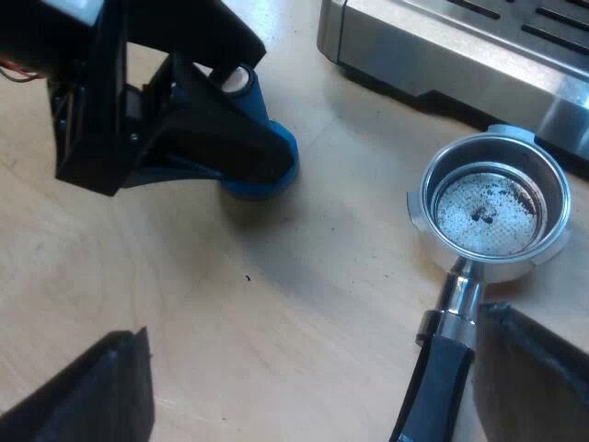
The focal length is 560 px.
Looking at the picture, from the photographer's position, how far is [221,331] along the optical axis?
282mm

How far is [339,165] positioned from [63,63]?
0.164 meters

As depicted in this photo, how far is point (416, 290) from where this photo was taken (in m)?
0.283

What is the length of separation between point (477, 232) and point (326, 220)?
0.089 metres

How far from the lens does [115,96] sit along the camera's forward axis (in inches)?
7.36

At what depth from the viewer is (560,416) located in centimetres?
8.0

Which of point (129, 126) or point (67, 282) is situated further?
point (67, 282)

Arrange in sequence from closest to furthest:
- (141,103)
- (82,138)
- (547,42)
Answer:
(82,138) < (141,103) < (547,42)

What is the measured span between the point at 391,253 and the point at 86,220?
0.175 meters

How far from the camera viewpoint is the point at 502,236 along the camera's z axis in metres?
0.244

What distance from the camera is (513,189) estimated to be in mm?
251

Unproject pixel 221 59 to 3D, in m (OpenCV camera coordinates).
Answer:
(-0.042, -0.089, 0.291)

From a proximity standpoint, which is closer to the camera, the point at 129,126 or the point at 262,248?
the point at 129,126

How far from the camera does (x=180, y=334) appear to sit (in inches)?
11.18

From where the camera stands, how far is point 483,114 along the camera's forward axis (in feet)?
0.995

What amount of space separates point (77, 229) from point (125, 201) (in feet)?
0.101

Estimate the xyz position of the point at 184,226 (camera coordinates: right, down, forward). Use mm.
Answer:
(-66, -3, 316)
